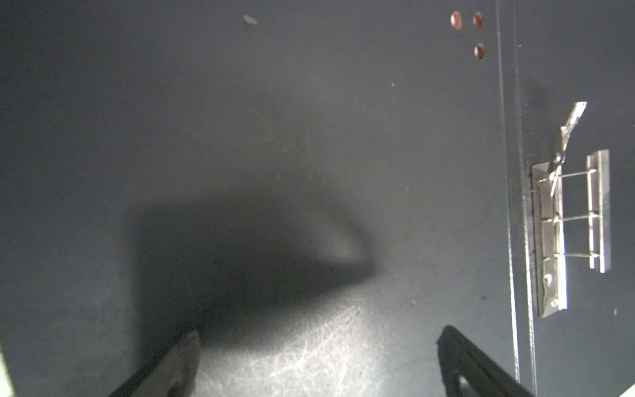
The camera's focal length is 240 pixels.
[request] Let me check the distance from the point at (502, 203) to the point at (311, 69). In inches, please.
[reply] about 5.6 inches
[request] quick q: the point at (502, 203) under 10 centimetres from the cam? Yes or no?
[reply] no
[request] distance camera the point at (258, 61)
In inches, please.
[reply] about 4.2 inches
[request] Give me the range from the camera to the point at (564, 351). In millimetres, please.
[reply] about 184 millimetres
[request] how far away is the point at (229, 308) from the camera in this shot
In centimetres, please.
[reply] about 10.8 centimetres
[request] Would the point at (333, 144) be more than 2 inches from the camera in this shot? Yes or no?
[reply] yes
